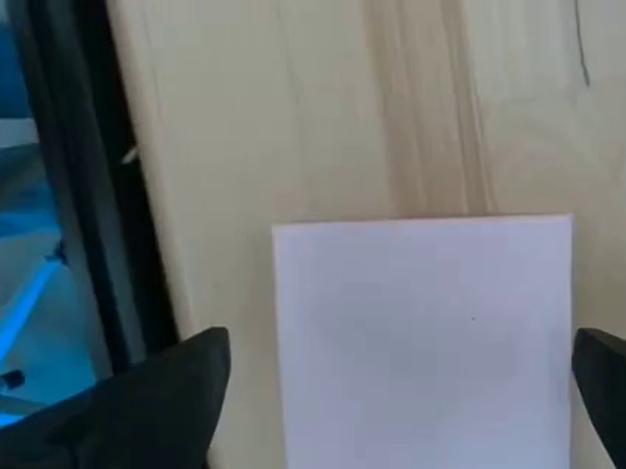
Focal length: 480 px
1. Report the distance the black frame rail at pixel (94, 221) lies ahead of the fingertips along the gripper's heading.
0.033 m
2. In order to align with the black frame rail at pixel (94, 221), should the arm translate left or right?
left
